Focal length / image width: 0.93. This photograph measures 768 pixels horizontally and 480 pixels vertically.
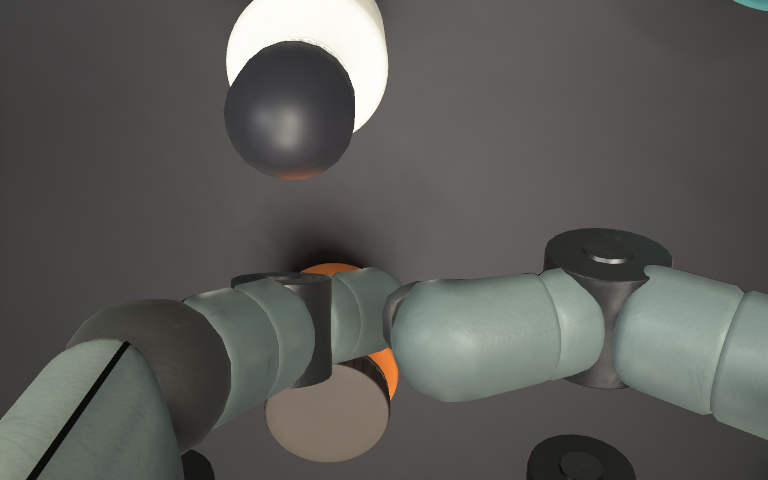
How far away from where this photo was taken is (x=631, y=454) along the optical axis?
1.655ft

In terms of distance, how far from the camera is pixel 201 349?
80 millimetres

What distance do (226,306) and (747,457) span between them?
20.55 inches

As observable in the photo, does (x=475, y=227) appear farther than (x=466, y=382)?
Yes

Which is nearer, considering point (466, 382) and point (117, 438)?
point (117, 438)

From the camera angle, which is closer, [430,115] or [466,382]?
[466,382]

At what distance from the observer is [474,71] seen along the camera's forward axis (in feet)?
1.269

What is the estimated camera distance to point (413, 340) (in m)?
0.085

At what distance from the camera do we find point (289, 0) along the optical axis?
0.916ft

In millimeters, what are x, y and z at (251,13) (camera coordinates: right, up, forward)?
(-52, 90, 284)

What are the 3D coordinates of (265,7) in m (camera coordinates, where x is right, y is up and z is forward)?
(-0.046, 0.091, 0.281)

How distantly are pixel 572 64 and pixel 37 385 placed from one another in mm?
362

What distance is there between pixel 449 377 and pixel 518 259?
36.0 cm

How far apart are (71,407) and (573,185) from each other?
381mm

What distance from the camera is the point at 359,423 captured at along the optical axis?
0.362m

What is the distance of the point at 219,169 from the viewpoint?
1.337ft

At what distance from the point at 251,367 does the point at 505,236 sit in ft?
1.155

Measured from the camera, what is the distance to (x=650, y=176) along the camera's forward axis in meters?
0.415

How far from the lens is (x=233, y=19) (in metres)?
0.373

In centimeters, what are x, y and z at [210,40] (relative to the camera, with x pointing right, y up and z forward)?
(-9.1, 10.5, 37.7)

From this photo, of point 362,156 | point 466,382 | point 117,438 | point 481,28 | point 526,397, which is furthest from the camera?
point 526,397

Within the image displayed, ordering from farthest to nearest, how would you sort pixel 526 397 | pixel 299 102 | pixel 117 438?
pixel 526 397
pixel 299 102
pixel 117 438

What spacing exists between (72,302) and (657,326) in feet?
1.390
